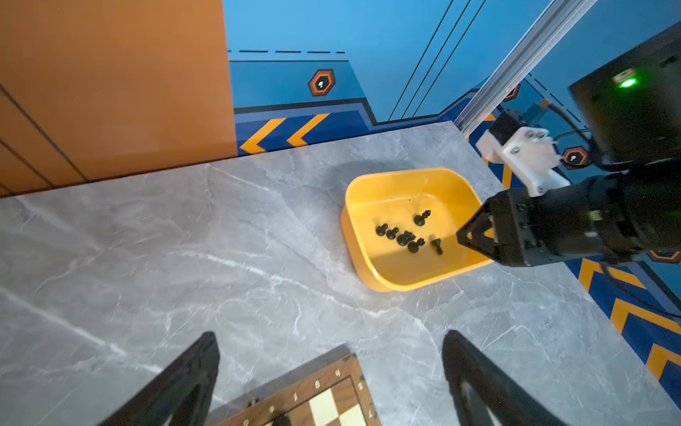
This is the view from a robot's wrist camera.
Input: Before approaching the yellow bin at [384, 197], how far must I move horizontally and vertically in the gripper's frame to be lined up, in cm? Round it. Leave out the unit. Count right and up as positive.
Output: [10, -8]
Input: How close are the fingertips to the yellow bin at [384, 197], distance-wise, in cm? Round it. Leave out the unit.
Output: 35
